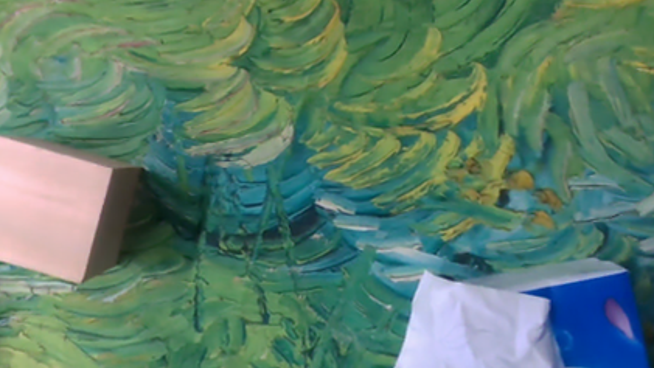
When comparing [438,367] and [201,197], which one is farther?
[201,197]

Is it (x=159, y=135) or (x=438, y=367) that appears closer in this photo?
(x=438, y=367)

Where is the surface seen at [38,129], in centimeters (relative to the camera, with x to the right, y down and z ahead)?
(-16.3, -3.1, 38.5)

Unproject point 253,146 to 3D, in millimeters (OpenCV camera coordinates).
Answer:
(-41, -21, 388)

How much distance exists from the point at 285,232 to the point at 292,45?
10.3cm

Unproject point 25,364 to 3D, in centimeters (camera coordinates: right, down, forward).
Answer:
(-17.2, 10.3, 38.8)

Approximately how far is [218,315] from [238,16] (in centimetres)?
16.7

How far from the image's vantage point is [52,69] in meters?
0.384

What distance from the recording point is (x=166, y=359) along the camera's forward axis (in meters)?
0.386

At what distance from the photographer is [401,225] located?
39.0cm

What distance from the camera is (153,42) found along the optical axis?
38.5 centimetres

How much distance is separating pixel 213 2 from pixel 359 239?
154mm

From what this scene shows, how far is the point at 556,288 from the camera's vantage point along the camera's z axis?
1.144ft

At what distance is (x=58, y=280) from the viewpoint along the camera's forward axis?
1.271 feet

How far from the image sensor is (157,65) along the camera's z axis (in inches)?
15.18

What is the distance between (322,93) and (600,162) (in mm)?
153

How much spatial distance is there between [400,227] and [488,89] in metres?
0.089

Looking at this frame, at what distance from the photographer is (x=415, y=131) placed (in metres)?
0.389

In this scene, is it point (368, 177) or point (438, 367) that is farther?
point (368, 177)

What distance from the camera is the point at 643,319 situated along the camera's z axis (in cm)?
39.4

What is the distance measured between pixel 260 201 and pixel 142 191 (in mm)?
67
